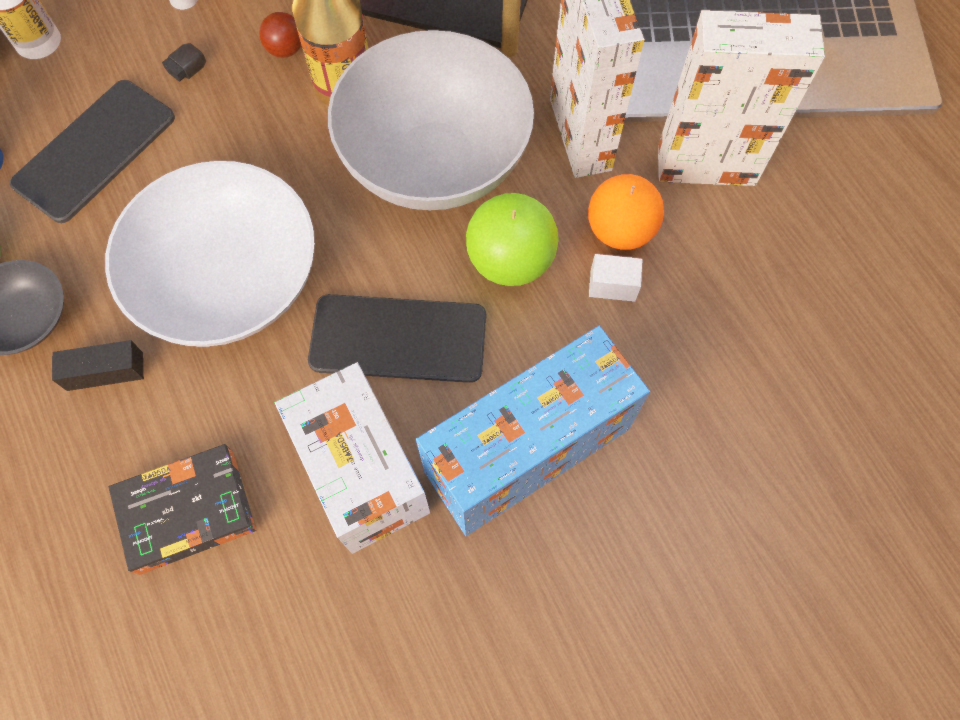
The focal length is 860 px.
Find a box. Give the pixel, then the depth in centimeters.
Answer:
(531, 429), 62.4 centimeters

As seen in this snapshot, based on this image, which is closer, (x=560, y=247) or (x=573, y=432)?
(x=573, y=432)

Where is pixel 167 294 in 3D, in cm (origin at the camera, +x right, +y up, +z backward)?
(-27.9, 5.8, -76.7)

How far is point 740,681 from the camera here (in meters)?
0.655

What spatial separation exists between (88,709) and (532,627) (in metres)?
0.341

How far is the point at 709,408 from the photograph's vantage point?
735 millimetres

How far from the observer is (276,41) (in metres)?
0.838

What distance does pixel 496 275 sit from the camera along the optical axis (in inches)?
28.89

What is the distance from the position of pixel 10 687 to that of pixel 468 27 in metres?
0.716

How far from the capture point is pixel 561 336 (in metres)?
0.759

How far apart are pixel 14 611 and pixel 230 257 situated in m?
0.340

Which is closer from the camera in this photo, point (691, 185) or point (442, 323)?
point (442, 323)

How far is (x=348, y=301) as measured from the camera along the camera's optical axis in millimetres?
763

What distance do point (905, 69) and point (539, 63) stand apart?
1.186 feet

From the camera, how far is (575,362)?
643 millimetres

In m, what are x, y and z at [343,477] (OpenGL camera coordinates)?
(-0.101, -0.087, -0.634)

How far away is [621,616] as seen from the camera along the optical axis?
672 mm

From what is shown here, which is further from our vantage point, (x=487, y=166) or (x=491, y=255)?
(x=487, y=166)
